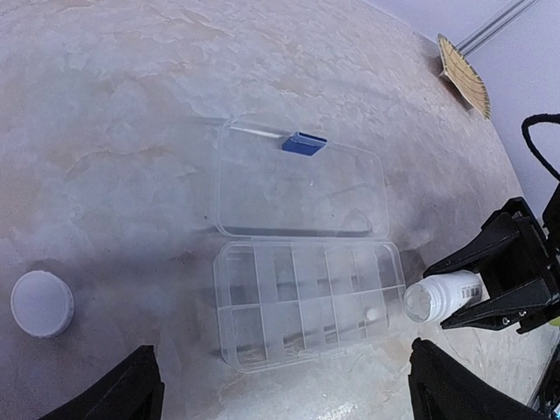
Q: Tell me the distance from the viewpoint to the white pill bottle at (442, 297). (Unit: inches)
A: Roughly 6.7 in from the viewpoint.
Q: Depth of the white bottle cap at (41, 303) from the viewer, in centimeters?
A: The white bottle cap at (41, 303) sits about 10.0 cm away.
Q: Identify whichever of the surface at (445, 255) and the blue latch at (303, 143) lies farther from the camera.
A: The more distant is the surface at (445, 255).
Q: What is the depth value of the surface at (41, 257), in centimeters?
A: It's roughly 11.6 cm from the lens.
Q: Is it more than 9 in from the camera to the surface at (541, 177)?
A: yes
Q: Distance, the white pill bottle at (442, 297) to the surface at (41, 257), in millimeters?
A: 224 mm
